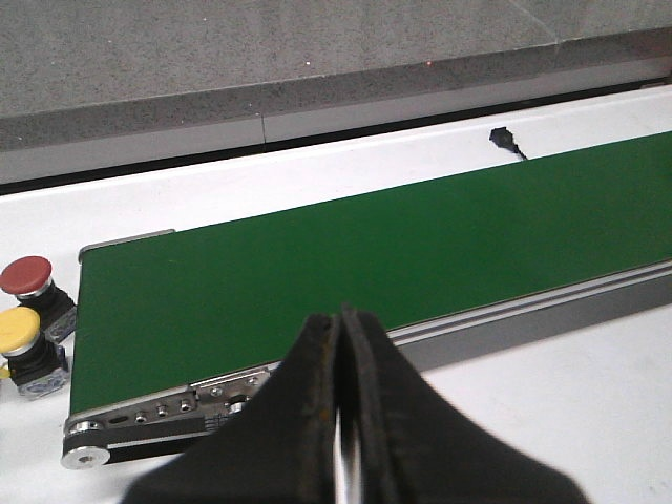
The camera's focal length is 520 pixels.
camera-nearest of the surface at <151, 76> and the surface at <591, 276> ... The surface at <591, 276>.
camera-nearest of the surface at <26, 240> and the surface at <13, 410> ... The surface at <13, 410>.
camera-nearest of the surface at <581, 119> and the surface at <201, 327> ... The surface at <201, 327>.
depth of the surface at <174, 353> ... 36.6 centimeters.
